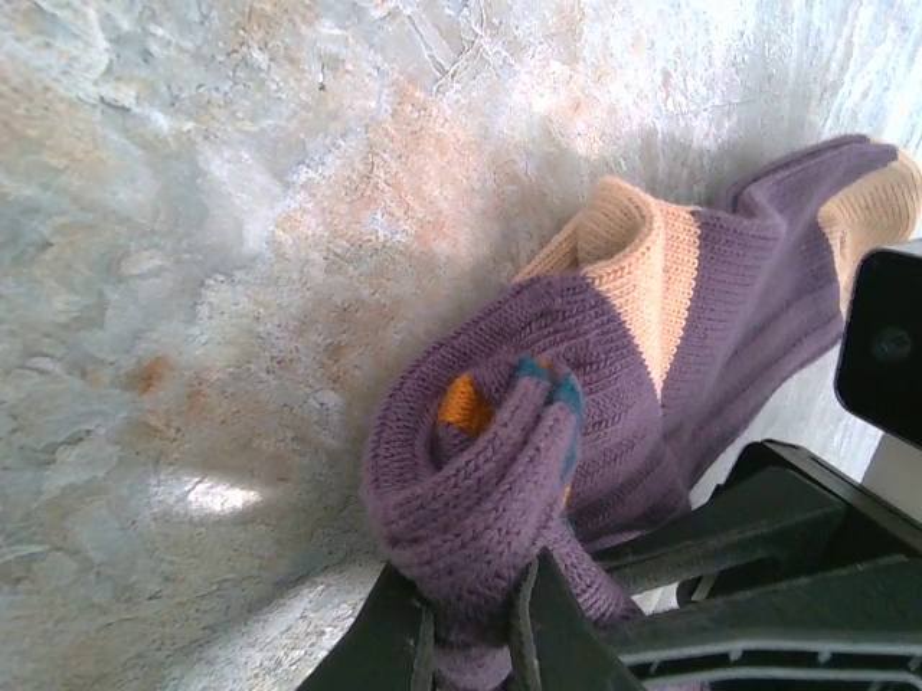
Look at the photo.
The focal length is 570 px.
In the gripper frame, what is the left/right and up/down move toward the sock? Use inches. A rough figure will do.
1 inch right, 1 inch up
